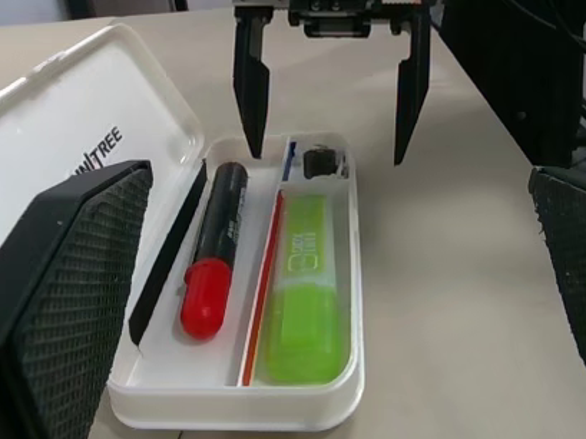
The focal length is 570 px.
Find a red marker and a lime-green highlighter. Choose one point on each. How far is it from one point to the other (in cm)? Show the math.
Red marker: pixel (204, 310), depth ≈ 21.6 cm
Lime-green highlighter: pixel (301, 326), depth ≈ 20.1 cm
Difference in the image plane ≈ 3.7 cm
Depth difference = 21.6 - 20.1 = 1.5 cm
Distance = √(difference in the image plane² + depth difference²) = √(3.7² + 1.5²) = 4.0 cm
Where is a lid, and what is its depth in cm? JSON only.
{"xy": [95, 106], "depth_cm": 27.2}
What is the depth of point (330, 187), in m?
0.30
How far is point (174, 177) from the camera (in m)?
0.31
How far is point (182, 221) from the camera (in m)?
0.28
